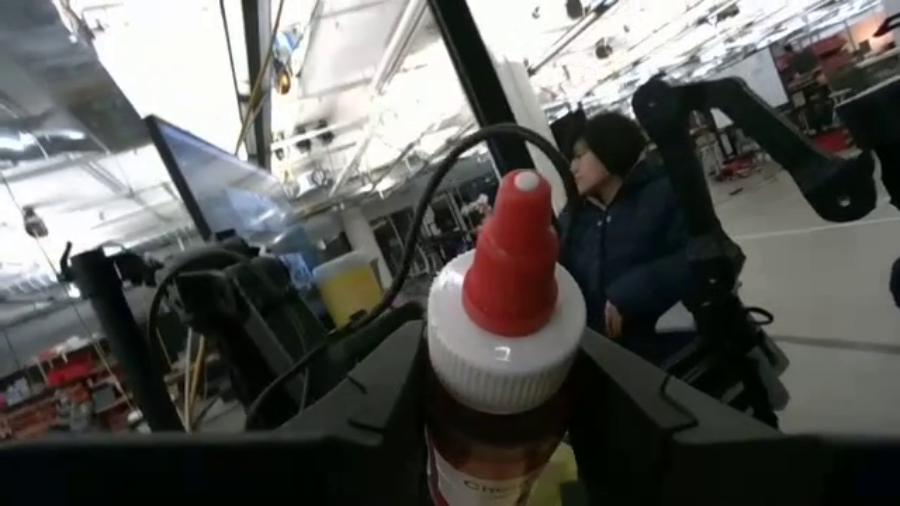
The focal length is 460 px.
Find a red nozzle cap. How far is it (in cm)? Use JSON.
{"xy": [511, 276], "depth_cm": 7.1}
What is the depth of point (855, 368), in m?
1.71
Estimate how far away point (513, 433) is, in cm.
8.3
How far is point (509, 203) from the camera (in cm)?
6.8
